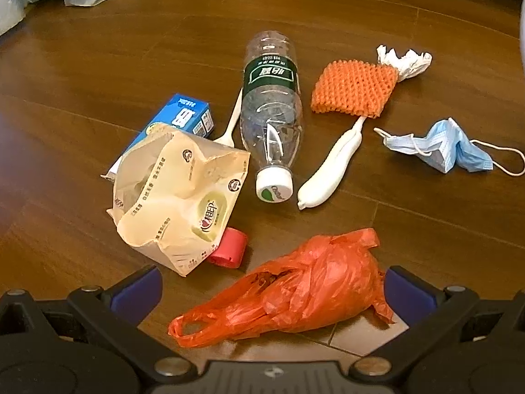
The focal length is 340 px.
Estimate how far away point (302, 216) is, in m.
0.322
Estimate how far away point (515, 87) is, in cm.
40.0
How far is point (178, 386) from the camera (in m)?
0.054
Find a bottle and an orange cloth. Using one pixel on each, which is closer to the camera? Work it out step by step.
Bottle: at (270, 104), depth ≈ 33.0 cm
Orange cloth: at (354, 87), depth ≈ 37.0 cm
Depths: 33.0 < 37.0
Closer to the camera: bottle
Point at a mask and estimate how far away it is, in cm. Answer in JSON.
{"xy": [446, 145], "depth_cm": 32.0}
